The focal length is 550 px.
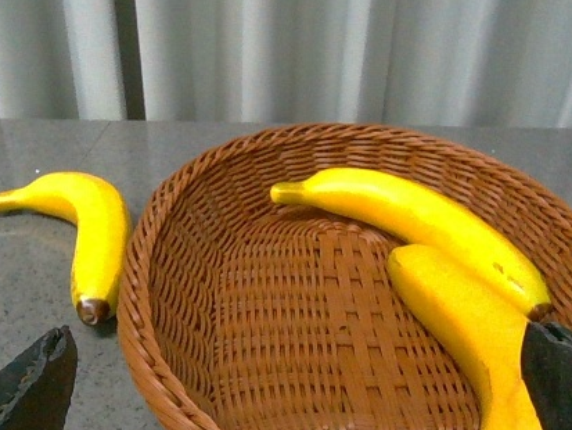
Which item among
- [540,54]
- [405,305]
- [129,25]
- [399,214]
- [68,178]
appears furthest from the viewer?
[540,54]

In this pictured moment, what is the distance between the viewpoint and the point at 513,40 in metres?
0.64

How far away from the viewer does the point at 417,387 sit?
287 mm

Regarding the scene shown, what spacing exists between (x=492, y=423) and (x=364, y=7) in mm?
480

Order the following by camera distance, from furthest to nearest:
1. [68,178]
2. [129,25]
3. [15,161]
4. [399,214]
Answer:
[129,25]
[15,161]
[68,178]
[399,214]

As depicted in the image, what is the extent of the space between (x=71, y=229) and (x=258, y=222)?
0.15 meters

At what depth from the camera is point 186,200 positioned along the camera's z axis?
35.2 centimetres

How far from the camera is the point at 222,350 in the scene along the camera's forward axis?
0.30m

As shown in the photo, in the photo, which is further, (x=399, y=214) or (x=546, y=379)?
(x=399, y=214)

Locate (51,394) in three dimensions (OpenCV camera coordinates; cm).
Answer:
(-3.7, 2.9, 8.5)

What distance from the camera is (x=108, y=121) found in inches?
24.39

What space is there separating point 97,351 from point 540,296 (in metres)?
0.24

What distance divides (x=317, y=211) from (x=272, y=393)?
0.17 meters

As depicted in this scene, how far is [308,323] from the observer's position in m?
0.32

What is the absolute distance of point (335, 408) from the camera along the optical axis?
273 mm

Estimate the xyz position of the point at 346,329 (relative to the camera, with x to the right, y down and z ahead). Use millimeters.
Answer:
(34, 66, 322)

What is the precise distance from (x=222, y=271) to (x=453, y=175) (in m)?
0.18

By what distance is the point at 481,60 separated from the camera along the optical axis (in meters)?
0.64

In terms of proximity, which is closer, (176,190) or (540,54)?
(176,190)

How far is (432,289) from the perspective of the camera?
0.30m

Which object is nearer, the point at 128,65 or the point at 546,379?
the point at 546,379

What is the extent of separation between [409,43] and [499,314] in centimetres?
45.3

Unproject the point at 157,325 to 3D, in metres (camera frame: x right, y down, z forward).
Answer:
(-0.061, 0.052, 0.256)
